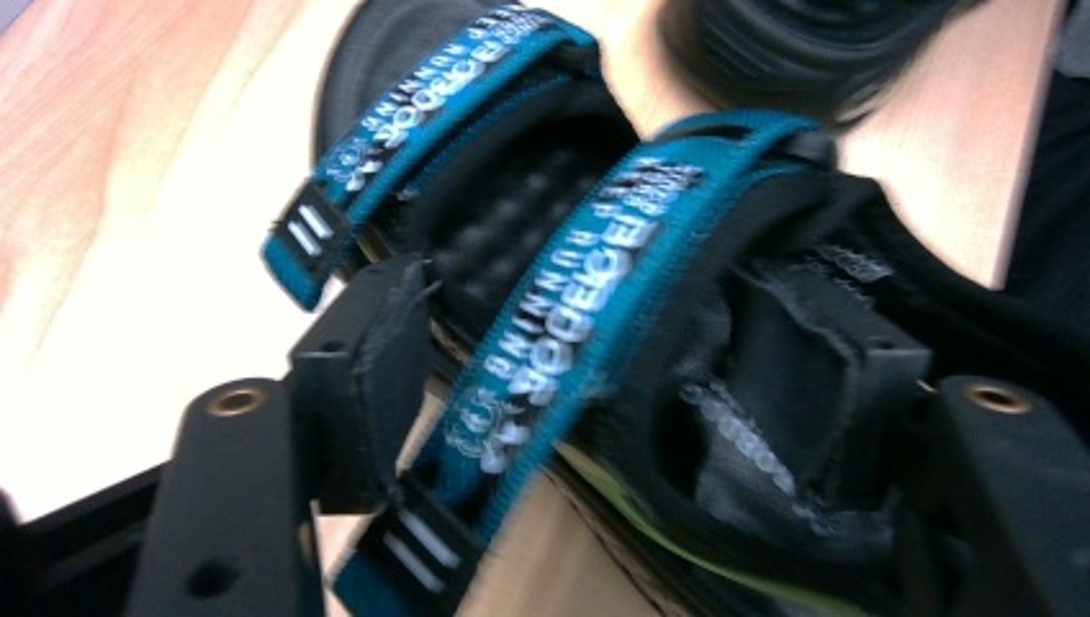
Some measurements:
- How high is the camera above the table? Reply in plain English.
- The camera is 0.145 m above the table.
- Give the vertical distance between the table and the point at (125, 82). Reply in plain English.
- The point at (125, 82) is 0.000 m above the table.
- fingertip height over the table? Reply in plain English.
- The tool tip's height over the table is 0.044 m.
